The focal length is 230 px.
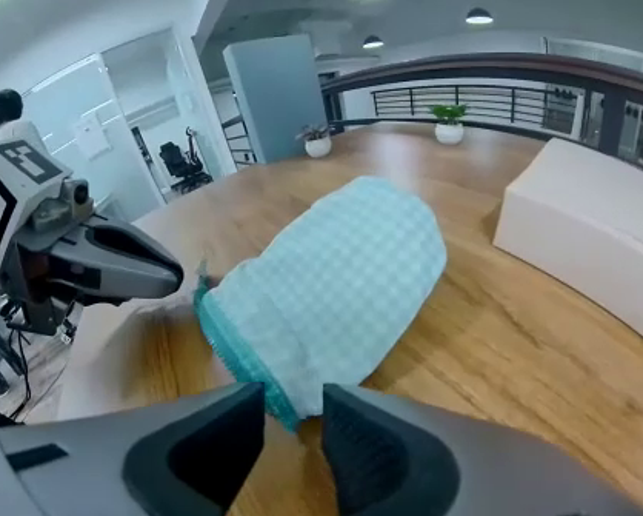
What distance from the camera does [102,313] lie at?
21.6 cm

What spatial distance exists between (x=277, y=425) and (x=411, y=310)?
0.103m

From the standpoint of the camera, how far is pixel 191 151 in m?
3.887

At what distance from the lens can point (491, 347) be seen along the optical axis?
0.122 meters

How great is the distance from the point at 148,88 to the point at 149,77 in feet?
0.695

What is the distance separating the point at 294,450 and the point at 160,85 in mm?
5639

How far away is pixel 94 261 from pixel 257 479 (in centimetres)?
17.6

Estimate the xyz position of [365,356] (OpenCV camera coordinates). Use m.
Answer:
(0.026, 0.056, 0.126)

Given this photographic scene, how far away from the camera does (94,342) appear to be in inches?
7.02

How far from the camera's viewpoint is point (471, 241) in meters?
0.201

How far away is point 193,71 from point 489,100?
5.740 metres

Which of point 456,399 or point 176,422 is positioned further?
point 456,399

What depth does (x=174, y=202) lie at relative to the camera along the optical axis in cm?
53.0

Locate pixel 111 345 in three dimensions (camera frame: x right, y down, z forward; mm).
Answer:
(-211, 88, 172)

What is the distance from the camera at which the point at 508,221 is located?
167 mm

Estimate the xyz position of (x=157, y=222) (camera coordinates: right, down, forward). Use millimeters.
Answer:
(-358, -82, 438)

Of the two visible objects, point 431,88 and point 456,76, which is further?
point 431,88

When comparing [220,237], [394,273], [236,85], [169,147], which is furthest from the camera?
[169,147]

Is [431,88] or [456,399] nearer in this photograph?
[456,399]

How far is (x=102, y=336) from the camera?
18.4 cm

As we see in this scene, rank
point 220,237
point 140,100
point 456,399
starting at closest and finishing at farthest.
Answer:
1. point 456,399
2. point 220,237
3. point 140,100

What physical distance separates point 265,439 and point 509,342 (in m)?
0.156

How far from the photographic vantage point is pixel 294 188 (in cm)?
39.1
